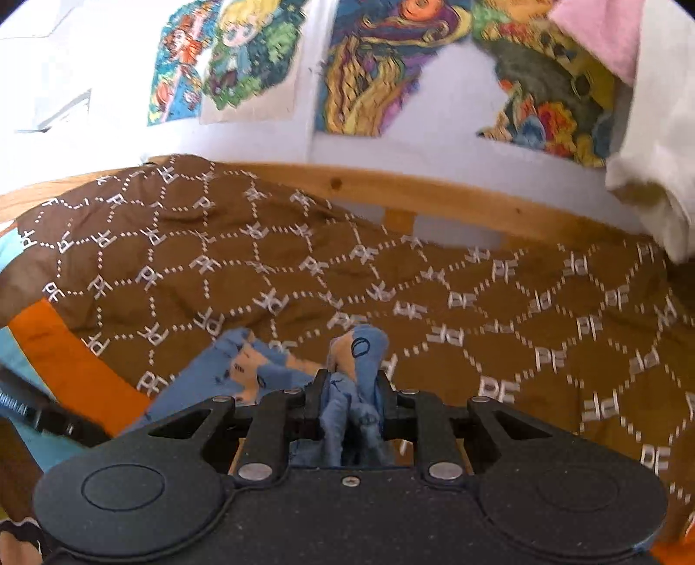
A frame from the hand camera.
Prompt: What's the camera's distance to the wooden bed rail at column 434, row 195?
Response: 18.4in

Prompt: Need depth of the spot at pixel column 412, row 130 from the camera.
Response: 19.7in

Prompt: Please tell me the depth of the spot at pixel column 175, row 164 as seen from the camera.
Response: 17.9in

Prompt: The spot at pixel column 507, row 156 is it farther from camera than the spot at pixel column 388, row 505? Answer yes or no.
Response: Yes

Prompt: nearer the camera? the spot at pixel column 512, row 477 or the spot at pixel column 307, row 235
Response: The spot at pixel column 512, row 477

